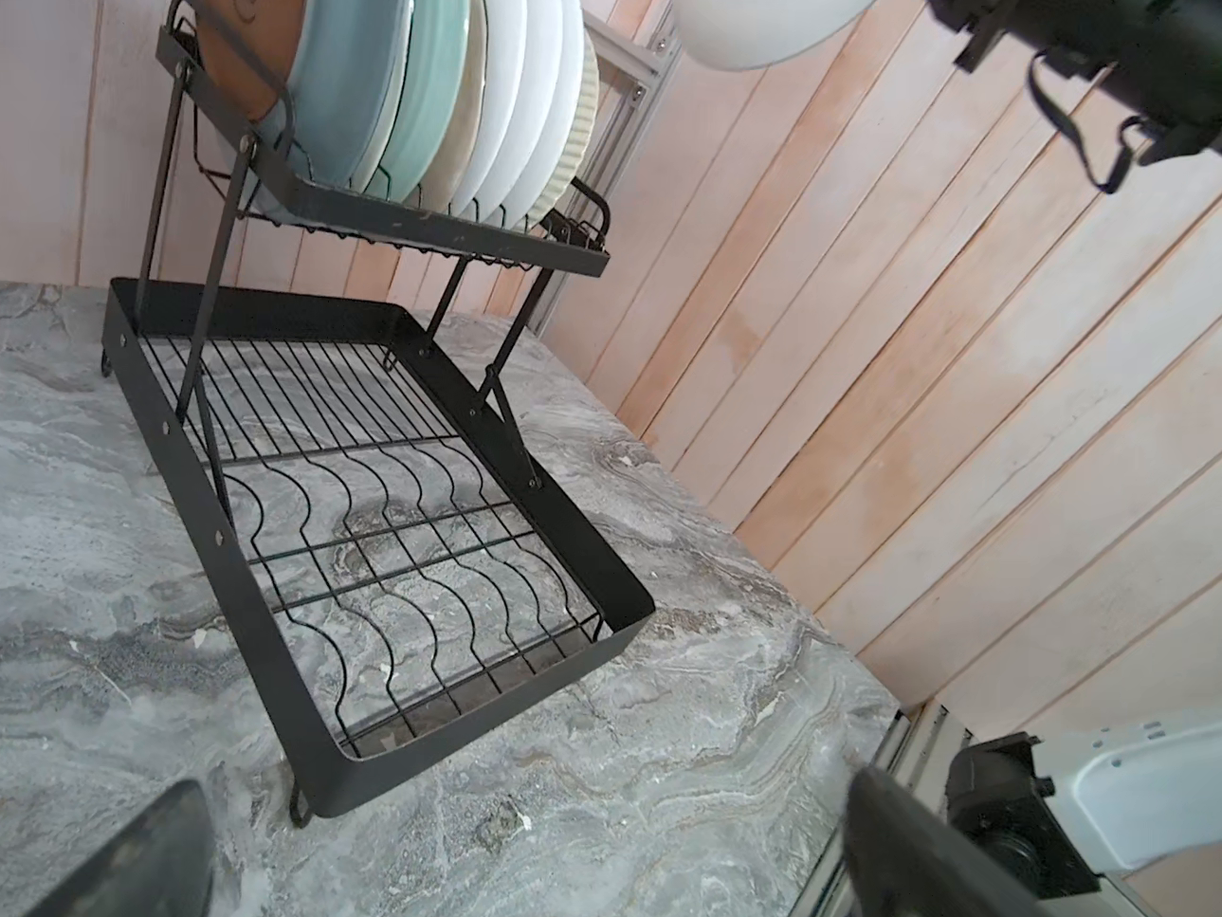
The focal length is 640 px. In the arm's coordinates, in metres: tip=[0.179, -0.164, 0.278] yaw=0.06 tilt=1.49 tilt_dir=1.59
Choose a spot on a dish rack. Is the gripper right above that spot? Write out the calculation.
Dish rack: at (422, 590)
Spot straight below the gripper: below the picture
Offset right in the picture ≈ 0.037 m
Offset up in the picture ≈ 0.312 m
Picture right, in the arm's axes = (cos(yaw), sin(yaw)) = (cos(0.06), sin(0.06)) = (0.998, 0.060)
Picture up, in the arm's axes = (-sin(yaw), cos(yaw)) = (-0.060, 0.998)
Move = offset right × picture right + offset up × picture up = 0.037 × (0.998, 0.060) + 0.312 × (-0.060, 0.998) = (0.018, 0.314) m
Target = tip + move = (0.179, -0.164) + (0.018, 0.314) = (0.197, 0.150) m
Distance to move = √(0.018² + 0.314²) = 0.315 m
Lined up (within 0.02 m)? 0.315 ≥ 0.02, so no
